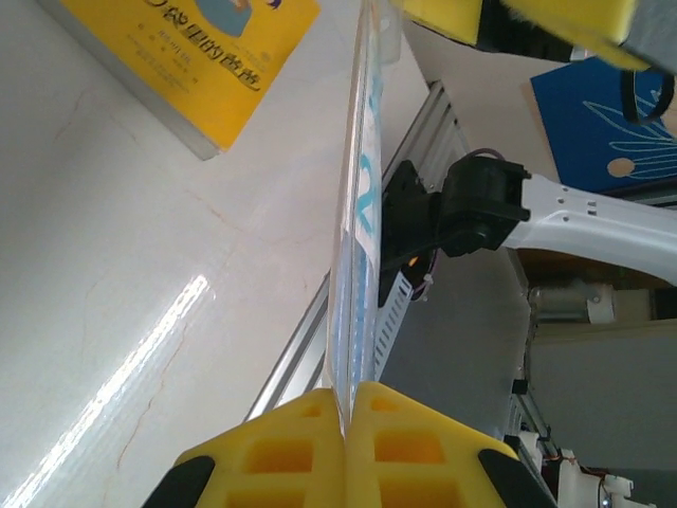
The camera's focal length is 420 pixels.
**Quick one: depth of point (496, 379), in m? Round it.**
about 0.72 m

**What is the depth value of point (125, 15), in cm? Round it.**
about 26 cm

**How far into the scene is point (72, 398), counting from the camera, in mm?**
about 225 mm

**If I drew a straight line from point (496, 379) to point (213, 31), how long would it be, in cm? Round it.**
about 67 cm

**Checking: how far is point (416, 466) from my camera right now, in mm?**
about 60 mm

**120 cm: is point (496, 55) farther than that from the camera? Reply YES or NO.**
NO

